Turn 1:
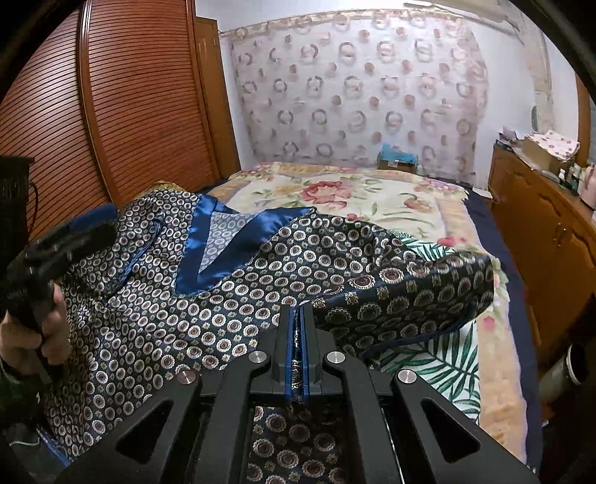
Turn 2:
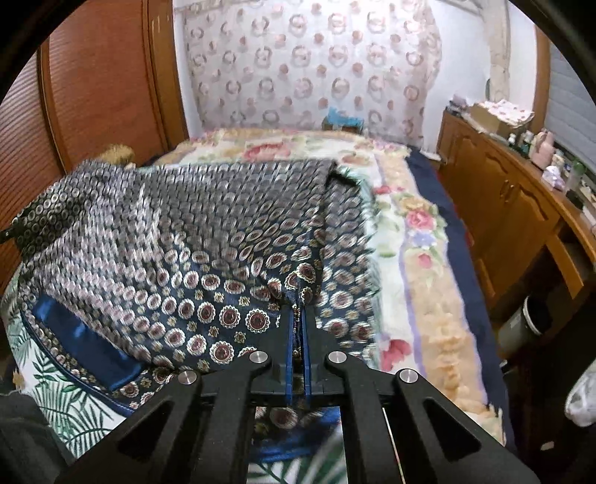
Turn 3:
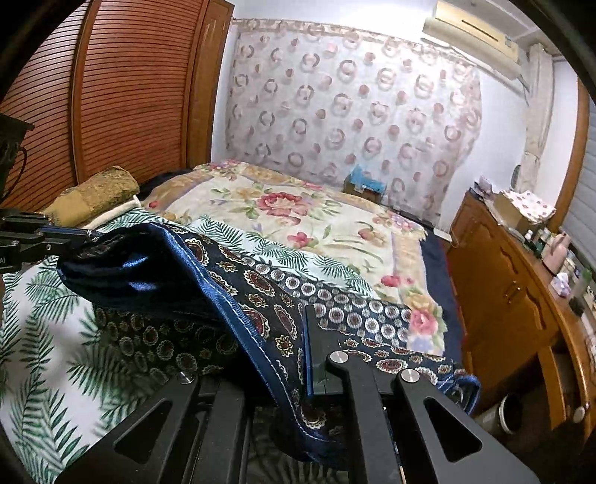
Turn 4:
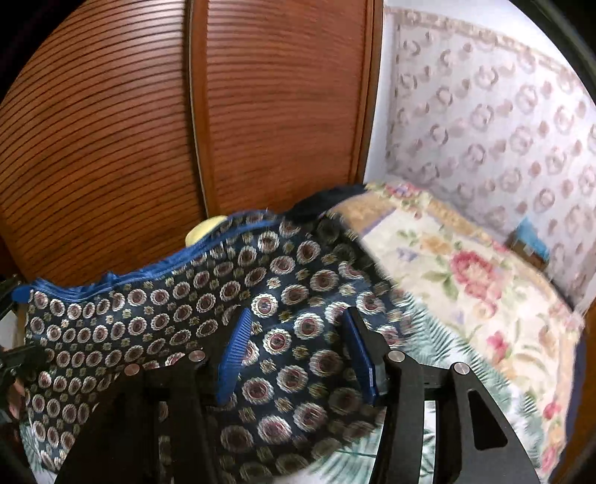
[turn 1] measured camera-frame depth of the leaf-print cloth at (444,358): 6.6 inches
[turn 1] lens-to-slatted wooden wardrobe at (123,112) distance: 25.0 inches
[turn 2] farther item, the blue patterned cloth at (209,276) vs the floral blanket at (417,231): the floral blanket
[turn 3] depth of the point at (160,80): 29.6 inches
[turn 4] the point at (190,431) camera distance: 1.6 inches
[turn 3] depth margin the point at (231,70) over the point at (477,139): 12.7 inches
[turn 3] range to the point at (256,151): 79.8 inches
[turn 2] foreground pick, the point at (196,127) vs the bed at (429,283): the bed at (429,283)
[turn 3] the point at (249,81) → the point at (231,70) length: 10.2 inches
